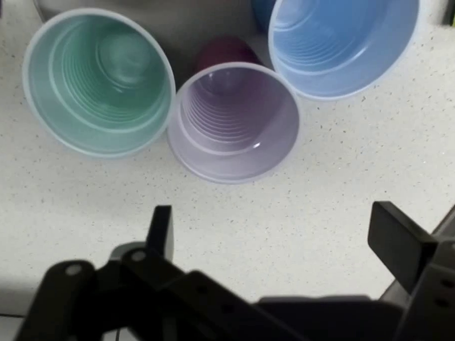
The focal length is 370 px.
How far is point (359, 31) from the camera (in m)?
0.260
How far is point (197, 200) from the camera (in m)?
0.439
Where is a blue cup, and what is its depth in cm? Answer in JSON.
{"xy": [342, 45], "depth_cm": 27.0}
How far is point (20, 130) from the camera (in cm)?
37.2
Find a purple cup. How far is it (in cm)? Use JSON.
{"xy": [234, 120], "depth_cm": 32.7}
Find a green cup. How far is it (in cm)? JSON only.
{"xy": [99, 83], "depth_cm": 31.3}
